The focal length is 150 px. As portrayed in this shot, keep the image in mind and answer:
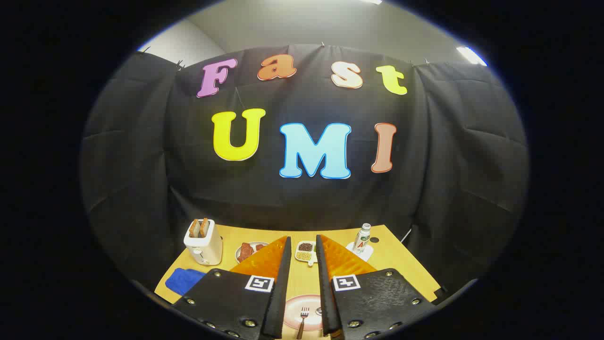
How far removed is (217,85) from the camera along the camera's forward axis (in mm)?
579

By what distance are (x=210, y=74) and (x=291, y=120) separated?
62.4cm

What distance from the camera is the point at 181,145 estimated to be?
615mm

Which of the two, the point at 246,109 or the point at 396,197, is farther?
the point at 396,197

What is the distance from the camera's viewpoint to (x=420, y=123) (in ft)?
2.273

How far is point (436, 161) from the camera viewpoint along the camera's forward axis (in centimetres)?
65.6

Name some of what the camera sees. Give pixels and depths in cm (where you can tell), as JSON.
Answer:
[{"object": "spoon", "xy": [319, 311]}, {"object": "blue cloth", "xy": [184, 279]}, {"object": "wooden table", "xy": [401, 264], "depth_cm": 47.7}, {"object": "small bottle", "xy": [362, 238], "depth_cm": 56.1}, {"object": "white toaster", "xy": [204, 243], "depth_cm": 39.7}, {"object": "pink plate", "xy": [295, 309]}]

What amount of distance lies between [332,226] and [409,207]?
1.735 ft

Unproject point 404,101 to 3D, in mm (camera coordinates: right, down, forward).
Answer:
(592, -495, 675)

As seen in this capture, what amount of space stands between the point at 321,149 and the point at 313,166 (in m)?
0.097

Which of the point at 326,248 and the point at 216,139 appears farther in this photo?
the point at 216,139

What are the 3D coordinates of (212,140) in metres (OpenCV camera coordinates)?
(-0.469, -0.186, 0.635)

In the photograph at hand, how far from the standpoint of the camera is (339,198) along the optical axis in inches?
29.93

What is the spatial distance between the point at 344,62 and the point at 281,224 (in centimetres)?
110.3

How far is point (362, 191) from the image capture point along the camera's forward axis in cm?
76.7

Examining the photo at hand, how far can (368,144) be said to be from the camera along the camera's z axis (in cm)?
70.9

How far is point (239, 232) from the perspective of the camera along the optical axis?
2.342 ft

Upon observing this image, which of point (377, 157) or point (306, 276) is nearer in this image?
point (306, 276)
